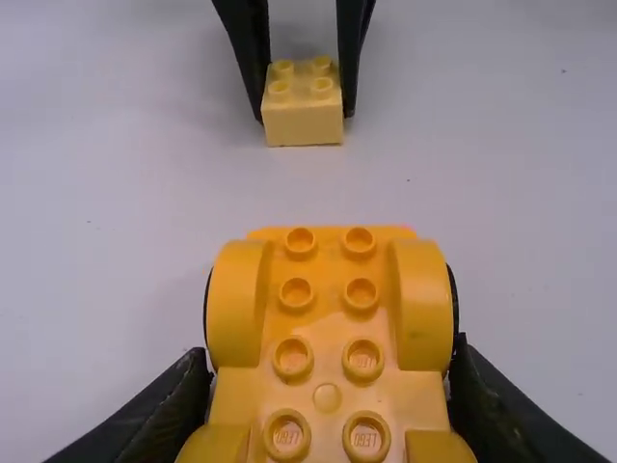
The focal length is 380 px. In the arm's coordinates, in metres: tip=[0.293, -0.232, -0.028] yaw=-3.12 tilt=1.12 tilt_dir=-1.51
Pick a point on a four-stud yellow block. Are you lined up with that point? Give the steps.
Four-stud yellow block: at (303, 98)
Where the gripper would land, going straight down: (318, 371)
Offset right in the image ~ -0.005 m
Offset up in the image ~ 0.104 m
Image right, in the arm's axes = (cos(yaw), sin(yaw)) = (cos(-3.12), sin(-3.12)) = (-1.000, -0.022)
Image up, in the arm's axes = (-sin(yaw), cos(yaw)) = (0.022, -1.000)
Move = offset right * image right + offset up * image up = -0.005 * (-1.000, -0.022) + 0.104 * (0.022, -1.000) = (0.007, -0.104) m
New position = tip + move = (0.293, -0.232) + (0.007, -0.104) = (0.300, -0.336) m
Distance to move = sqrt(0.007**2 + (-0.104)**2) = 0.104 m
Lined up (within 0.02 m)? 0.104 >= 0.02, so no
